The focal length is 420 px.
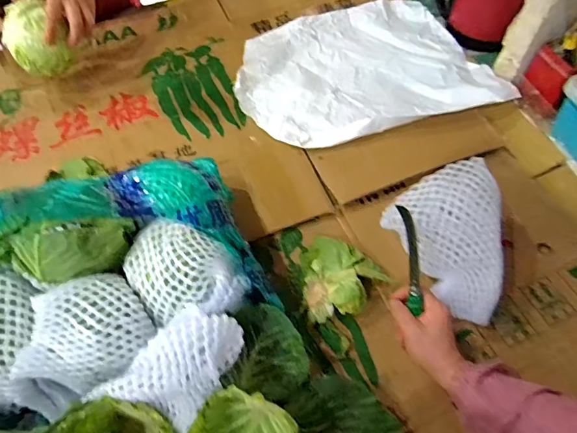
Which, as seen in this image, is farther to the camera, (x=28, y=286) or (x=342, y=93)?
(x=342, y=93)

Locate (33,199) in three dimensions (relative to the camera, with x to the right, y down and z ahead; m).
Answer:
(-0.315, -0.020, 0.520)

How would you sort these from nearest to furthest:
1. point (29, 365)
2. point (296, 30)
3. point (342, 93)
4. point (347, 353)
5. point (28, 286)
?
point (29, 365) < point (28, 286) < point (347, 353) < point (342, 93) < point (296, 30)

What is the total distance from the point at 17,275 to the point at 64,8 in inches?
19.48

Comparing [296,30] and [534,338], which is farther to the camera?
[296,30]

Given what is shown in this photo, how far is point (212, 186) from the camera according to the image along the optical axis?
1.928 ft

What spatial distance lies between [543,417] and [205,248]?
399 millimetres

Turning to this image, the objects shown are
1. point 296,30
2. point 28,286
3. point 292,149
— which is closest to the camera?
point 28,286

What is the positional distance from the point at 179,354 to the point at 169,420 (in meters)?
0.088

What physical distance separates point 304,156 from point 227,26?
16.47 inches

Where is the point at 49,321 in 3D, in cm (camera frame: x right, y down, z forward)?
(-26.3, 11.5, 46.3)

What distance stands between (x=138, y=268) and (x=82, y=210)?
0.100 m

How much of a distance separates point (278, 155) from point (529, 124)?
467 millimetres

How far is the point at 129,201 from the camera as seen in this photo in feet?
1.785

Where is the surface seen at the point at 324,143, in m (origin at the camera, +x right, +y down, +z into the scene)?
(0.062, -0.127, 0.729)

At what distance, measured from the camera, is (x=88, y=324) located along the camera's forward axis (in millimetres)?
461

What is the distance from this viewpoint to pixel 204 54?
2.877 feet

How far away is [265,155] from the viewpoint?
2.379 ft

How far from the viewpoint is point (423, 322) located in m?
0.518

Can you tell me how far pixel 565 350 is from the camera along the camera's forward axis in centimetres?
56.5

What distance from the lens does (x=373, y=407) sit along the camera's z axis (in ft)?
1.619

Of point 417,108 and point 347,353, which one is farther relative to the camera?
point 417,108

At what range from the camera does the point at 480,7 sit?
31.59 inches
